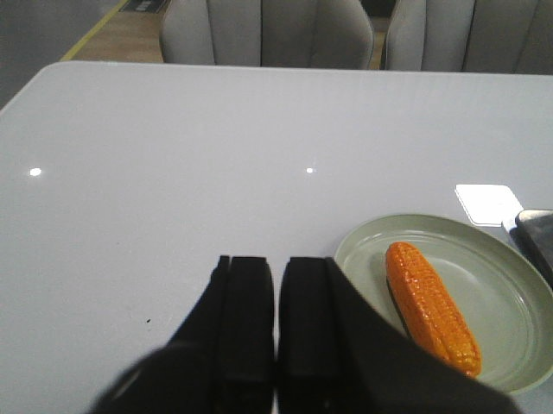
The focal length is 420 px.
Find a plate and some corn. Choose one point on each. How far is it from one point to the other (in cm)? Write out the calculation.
Plate: pixel (502, 295), depth: about 40.4 cm
Corn: pixel (436, 325), depth: about 33.3 cm
Gap across the image: about 8.9 cm
Depth gap = 40.4 - 33.3 = 7.1 cm
Straight-line distance = sqrt(gap across the image^2 + depth gap^2) = sqrt(8.9^2 + 7.1^2) = 11.4 cm
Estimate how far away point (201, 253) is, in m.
0.443
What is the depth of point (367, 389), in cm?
6.2
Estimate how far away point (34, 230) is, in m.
0.459
